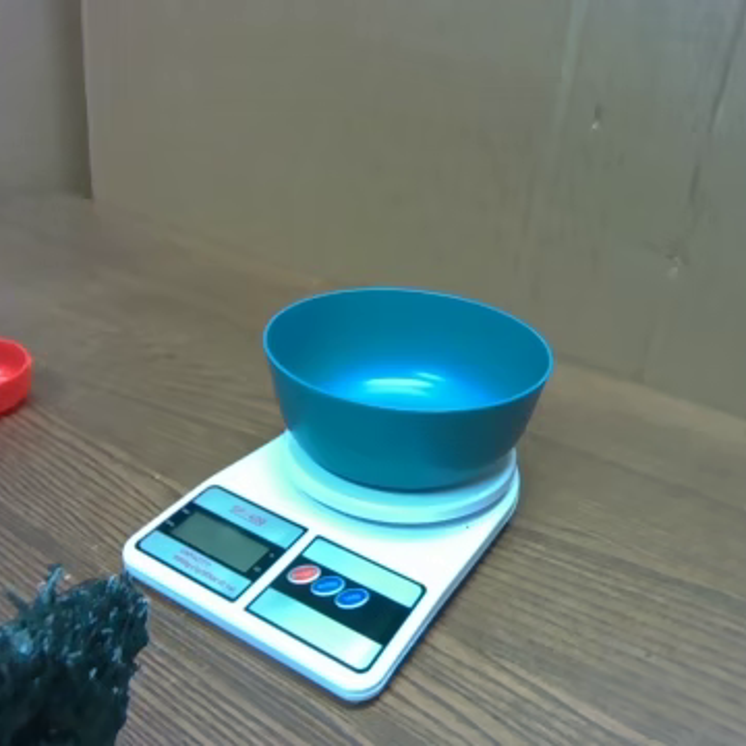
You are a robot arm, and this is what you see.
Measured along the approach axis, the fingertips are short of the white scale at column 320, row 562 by 7.6 in.
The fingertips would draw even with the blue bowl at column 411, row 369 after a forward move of 14.1 in.
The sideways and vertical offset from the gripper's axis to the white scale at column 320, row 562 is 3.1 in left and 6.1 in down.
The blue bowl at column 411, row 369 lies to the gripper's left.
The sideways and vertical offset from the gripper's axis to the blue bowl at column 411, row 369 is 1.8 in left and 4.9 in down.
